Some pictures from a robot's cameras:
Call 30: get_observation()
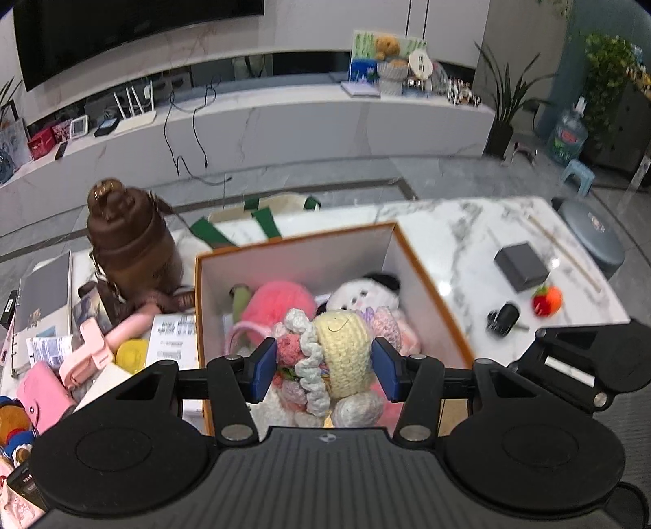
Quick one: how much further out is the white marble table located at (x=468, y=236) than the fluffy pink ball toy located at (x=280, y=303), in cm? 17.9
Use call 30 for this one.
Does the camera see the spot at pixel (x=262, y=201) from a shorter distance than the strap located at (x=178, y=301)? No.
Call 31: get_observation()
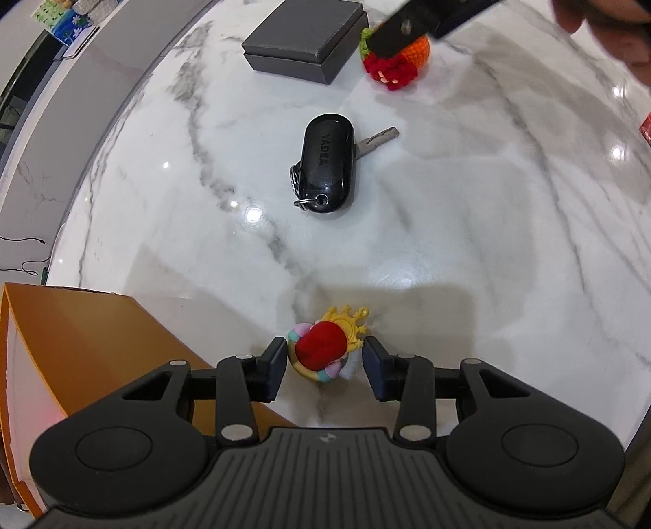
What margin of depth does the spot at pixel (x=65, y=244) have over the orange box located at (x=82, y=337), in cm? 12.8
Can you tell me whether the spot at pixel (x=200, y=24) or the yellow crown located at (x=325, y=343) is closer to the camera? yellow crown located at (x=325, y=343)
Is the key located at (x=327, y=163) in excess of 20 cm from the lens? No.
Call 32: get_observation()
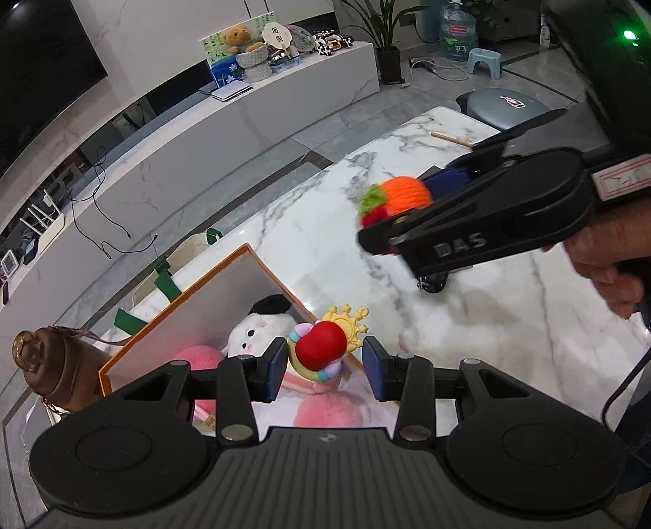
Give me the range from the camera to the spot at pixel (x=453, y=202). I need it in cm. 12.3
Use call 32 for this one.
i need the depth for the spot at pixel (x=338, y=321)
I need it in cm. 15.7
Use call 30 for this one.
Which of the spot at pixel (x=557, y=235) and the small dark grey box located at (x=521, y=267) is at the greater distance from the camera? spot at pixel (x=557, y=235)
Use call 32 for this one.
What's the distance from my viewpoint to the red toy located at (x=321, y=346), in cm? 14.9
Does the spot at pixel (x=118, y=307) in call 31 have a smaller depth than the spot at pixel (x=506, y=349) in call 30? Yes.
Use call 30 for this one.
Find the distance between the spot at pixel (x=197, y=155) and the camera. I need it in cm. 118.6
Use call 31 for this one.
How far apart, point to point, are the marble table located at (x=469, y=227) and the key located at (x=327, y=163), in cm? 9.1
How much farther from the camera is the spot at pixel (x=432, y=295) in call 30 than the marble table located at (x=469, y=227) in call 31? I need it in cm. 11.0
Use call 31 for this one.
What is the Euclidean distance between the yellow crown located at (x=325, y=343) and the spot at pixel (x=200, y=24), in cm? 37.6
